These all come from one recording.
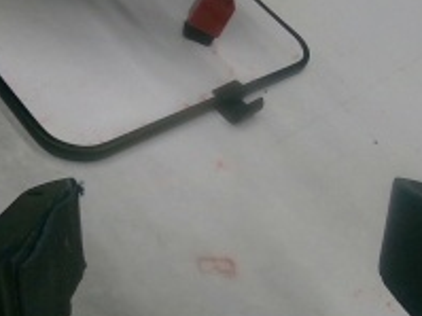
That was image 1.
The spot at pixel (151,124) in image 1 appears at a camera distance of 7.6 inches.
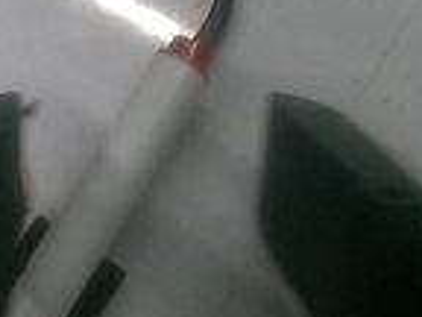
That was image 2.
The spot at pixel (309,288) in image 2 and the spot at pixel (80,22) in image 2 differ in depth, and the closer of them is the spot at pixel (309,288) in image 2.
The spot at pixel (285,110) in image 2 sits 3.8 inches from the camera.
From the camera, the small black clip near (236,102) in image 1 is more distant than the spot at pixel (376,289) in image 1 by 1.3 inches.
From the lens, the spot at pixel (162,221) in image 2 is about 4.8 inches away.
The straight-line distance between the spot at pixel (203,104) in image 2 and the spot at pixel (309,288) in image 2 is 1.9 inches.
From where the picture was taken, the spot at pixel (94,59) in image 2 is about 5.1 inches away.
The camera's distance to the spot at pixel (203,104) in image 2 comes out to 5.0 inches.
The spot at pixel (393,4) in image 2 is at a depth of 5.3 inches.
